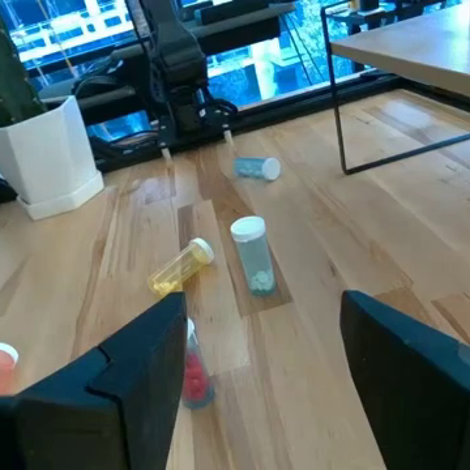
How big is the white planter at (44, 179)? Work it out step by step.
True size ≈ 13.1 cm
Edges: (25, 122), (56, 213)
Size in pixels = √((56 − 25)² + (213 − 122)²) = 96 px
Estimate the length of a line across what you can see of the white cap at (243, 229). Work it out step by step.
True size ≈ 2.6 cm
Edges: (231, 234), (264, 223)
Size in pixels = √((264 − 231)² + (234 − 223)²) = 35 px
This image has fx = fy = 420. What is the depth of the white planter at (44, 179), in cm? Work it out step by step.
Depth = focal length × true size ÷ size in pixels = 420 × 13.1 ÷ 96 = 57.3 cm
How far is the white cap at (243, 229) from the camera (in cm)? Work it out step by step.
Depth = focal length × true size ÷ size in pixels = 420 × 2.6 ÷ 35 = 31.2 cm
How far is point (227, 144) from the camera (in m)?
0.69
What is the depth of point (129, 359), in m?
0.07
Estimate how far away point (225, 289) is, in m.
0.36
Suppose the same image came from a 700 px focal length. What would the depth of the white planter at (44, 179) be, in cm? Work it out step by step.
Depth = focal length × true size ÷ size in pixels = 700 × 13.1 ÷ 96 = 95.5 cm
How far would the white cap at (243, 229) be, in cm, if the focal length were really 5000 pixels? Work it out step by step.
Depth = focal length × true size ÷ size in pixels = 5000 × 2.6 ÷ 35 = 371.4 cm
